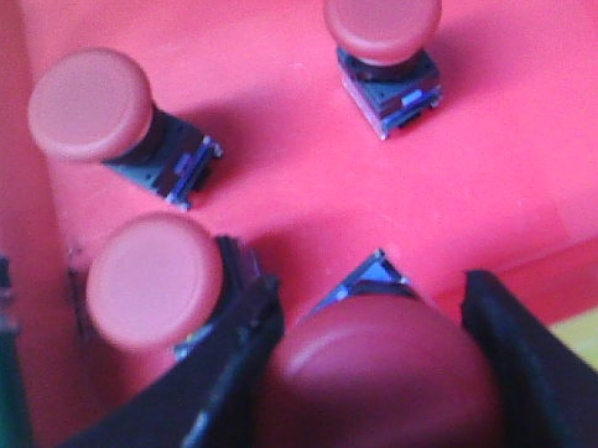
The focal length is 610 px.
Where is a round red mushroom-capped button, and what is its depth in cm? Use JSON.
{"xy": [91, 107], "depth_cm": 19.4}
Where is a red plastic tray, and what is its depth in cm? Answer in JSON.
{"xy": [588, 165], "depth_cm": 25.4}
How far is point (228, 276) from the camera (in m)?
0.207
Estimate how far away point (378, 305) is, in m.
0.087
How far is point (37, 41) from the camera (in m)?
0.289
